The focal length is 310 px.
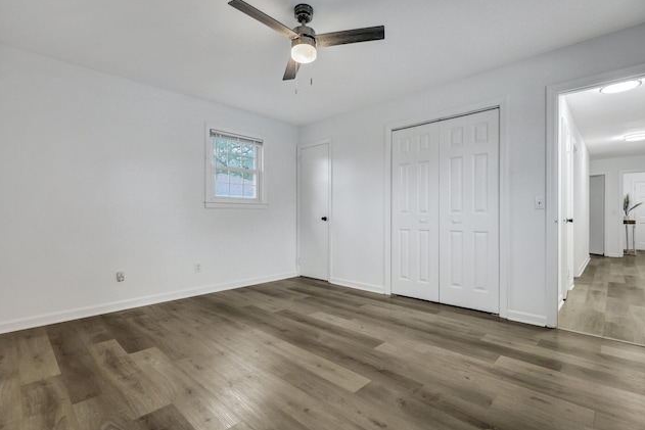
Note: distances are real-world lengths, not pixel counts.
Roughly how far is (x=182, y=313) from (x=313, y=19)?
9.97 ft

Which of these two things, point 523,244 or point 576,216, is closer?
point 523,244

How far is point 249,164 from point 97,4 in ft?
8.53

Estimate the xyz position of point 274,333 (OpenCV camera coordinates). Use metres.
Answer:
(-0.42, 1.04, 2.72)

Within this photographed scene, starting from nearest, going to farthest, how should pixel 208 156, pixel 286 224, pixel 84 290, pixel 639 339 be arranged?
pixel 639 339 → pixel 84 290 → pixel 208 156 → pixel 286 224

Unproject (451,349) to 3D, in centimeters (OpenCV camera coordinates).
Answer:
(99, 103, 237)

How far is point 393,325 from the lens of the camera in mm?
2901

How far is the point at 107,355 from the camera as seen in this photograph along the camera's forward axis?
2281 millimetres

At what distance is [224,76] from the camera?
3.34 metres

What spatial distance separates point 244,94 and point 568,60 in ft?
11.0

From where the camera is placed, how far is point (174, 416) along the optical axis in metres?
1.59

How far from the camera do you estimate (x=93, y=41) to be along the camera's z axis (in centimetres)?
267

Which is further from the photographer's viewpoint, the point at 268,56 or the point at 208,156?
the point at 208,156

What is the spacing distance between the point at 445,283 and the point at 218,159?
3.33 m

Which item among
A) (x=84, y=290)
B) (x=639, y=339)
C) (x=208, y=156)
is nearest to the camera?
(x=639, y=339)

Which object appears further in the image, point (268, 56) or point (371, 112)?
point (371, 112)

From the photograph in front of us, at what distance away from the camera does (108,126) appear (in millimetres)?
3297

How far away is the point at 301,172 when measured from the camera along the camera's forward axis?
17.0ft

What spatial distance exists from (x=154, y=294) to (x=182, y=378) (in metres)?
1.97

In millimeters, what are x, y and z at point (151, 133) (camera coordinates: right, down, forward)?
(-1996, -957, 3603)

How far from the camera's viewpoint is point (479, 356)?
7.36ft

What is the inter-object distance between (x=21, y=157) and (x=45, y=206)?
18.6 inches

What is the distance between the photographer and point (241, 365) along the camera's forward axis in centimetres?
214
